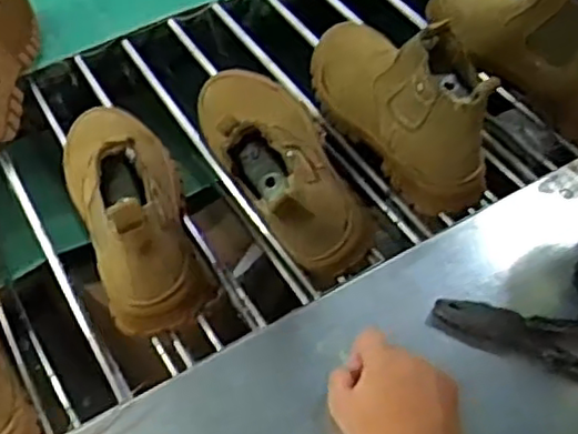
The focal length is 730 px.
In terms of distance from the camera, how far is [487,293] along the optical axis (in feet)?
2.23

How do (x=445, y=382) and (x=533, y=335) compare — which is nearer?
(x=445, y=382)

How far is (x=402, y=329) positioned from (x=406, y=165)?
0.20m

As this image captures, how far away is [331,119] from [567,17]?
0.28 meters

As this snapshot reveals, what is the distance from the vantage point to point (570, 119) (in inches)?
33.26

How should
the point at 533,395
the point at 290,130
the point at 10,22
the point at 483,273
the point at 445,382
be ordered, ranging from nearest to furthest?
the point at 445,382, the point at 533,395, the point at 483,273, the point at 290,130, the point at 10,22

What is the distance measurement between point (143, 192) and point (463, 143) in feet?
1.03

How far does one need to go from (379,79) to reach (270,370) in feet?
1.12

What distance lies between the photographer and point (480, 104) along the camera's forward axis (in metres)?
0.68

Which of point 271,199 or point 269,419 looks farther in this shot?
point 271,199

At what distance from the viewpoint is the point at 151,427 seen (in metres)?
0.60

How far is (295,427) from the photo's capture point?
599 mm

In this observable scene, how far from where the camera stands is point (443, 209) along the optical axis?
78.1 centimetres

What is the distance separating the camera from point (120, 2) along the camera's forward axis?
1060 mm

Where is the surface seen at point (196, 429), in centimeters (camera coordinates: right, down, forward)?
(-7.7, 17.6, 60.3)

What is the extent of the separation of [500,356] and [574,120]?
1.087ft

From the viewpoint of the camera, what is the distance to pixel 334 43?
0.88 m

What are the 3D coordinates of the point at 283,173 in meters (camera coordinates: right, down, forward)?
(-0.006, -0.041, 0.685)

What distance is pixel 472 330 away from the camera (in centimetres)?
64.6

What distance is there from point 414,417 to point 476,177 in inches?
11.41

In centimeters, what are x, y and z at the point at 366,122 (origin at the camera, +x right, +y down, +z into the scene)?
(8.5, -10.5, 81.5)

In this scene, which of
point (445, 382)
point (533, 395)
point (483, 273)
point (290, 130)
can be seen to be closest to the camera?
point (445, 382)

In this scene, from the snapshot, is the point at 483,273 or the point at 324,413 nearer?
the point at 324,413
